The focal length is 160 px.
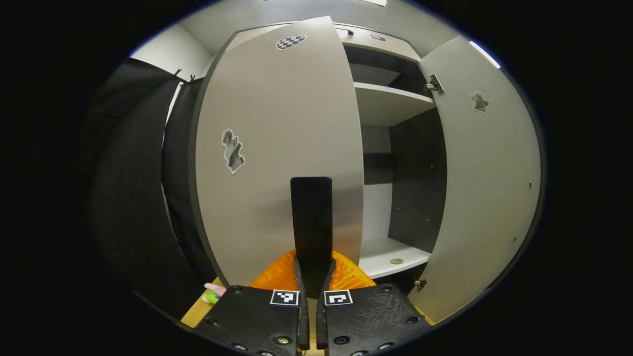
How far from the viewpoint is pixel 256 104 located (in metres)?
0.193

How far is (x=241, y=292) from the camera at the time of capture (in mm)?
60

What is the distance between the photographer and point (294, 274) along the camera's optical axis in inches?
3.78

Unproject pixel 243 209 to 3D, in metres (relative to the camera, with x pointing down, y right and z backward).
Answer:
(0.045, -0.099, -0.201)

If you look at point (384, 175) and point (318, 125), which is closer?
point (318, 125)

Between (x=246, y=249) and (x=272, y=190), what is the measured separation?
0.116 m

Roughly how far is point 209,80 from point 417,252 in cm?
61.7

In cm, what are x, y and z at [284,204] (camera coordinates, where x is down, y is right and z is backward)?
(3.6, -4.0, -20.5)

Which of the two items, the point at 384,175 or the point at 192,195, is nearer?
the point at 192,195

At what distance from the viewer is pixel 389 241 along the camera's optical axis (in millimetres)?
450

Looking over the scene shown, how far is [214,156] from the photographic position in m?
0.191

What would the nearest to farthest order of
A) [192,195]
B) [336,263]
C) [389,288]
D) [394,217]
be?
[389,288] < [336,263] < [192,195] < [394,217]

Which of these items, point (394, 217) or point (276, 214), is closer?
point (276, 214)

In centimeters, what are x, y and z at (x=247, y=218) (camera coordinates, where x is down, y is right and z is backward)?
(6.0, -9.3, -20.2)

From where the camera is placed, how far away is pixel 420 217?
32.6 cm

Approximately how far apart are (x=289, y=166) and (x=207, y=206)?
0.463 ft

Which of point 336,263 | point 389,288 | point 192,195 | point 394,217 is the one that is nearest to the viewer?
point 389,288

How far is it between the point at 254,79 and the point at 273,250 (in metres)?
0.303

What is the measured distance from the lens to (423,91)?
24.2 cm

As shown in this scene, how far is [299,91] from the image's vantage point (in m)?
0.197

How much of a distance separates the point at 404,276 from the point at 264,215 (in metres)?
0.448

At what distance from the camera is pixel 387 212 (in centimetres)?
49.3

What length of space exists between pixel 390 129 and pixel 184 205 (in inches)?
36.70
